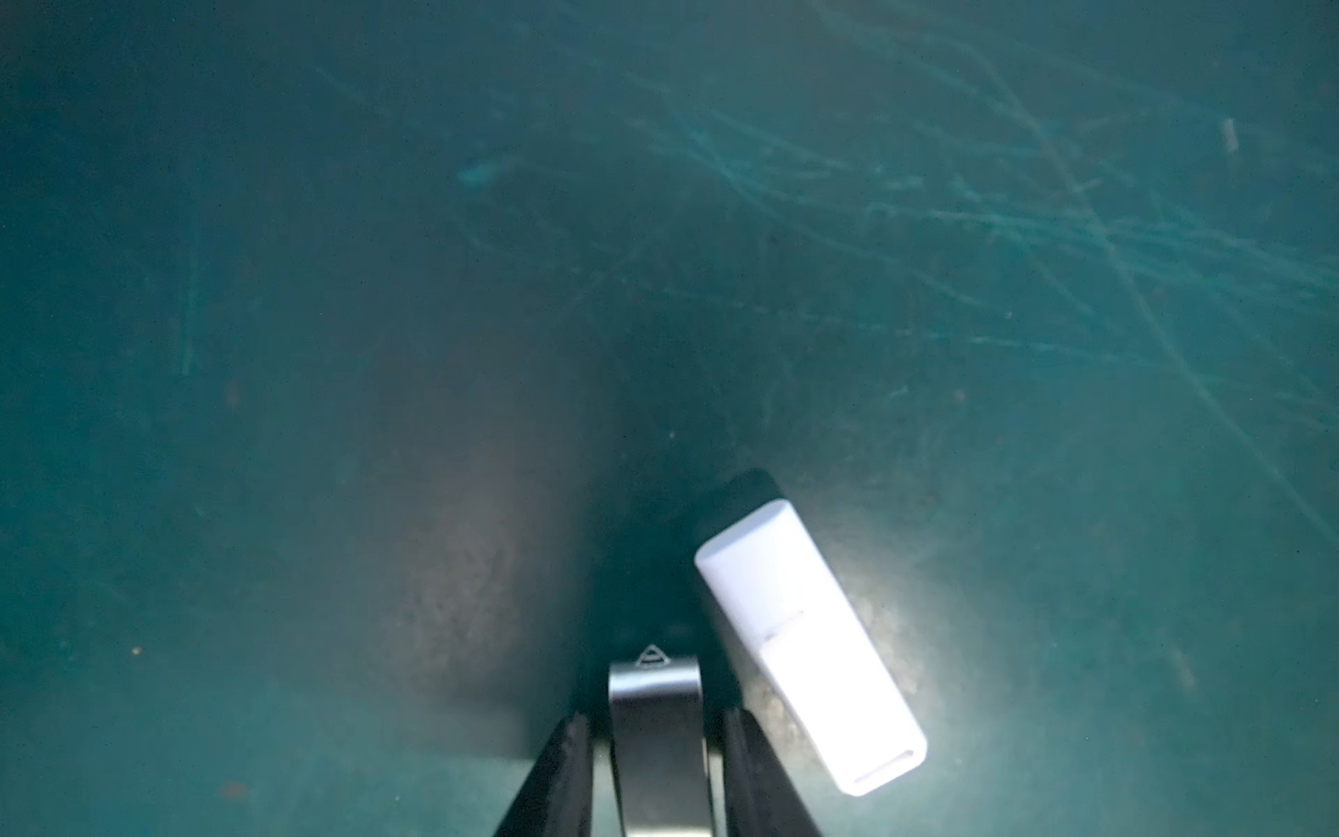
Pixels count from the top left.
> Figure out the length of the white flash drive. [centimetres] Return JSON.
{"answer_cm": 5.8}
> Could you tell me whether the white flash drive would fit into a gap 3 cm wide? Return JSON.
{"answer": true}
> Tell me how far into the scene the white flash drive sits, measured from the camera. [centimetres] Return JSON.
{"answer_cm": 8.2}
